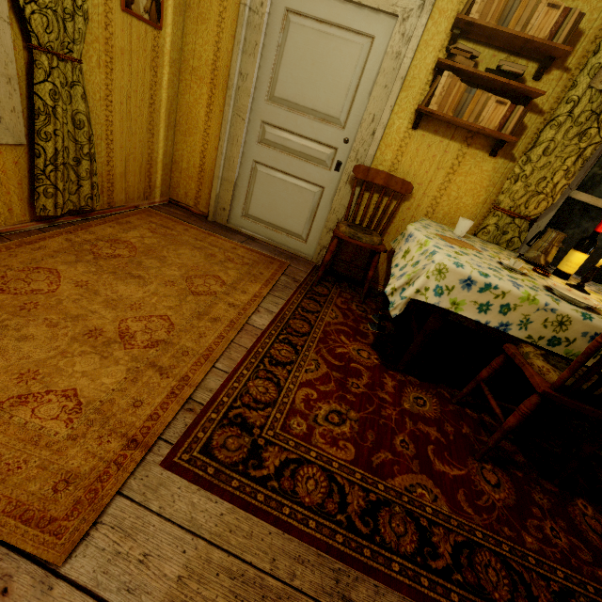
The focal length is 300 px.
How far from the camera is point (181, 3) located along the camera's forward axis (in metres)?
2.66

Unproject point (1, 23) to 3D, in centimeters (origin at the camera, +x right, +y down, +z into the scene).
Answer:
(-164, -151, 165)

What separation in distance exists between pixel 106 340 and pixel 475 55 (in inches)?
122

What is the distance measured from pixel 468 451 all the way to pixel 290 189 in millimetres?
2725

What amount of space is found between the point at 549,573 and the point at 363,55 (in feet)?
11.5

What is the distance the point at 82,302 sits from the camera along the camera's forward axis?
175cm

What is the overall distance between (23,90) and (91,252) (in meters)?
1.03

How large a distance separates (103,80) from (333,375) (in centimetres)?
279

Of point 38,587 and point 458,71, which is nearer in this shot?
point 38,587

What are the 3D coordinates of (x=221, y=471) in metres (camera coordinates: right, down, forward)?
(-0.32, 0.68, 1.21)

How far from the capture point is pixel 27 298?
5.41ft

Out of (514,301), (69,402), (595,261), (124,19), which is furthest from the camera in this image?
(595,261)

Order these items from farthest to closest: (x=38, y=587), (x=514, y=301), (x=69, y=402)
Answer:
(x=514, y=301) > (x=69, y=402) > (x=38, y=587)

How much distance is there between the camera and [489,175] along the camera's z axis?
8.55 ft

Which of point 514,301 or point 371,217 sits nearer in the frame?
point 514,301

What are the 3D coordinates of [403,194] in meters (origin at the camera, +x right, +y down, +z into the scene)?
(0.94, -0.97, 2.73)

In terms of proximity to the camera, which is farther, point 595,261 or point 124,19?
point 595,261

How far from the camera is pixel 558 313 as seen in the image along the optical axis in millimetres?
1595

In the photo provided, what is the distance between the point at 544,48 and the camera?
206 cm

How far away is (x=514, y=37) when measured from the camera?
6.73 feet

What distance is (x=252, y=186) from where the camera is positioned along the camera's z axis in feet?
10.8

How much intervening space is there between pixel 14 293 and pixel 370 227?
2771mm

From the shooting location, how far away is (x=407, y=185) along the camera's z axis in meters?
2.70
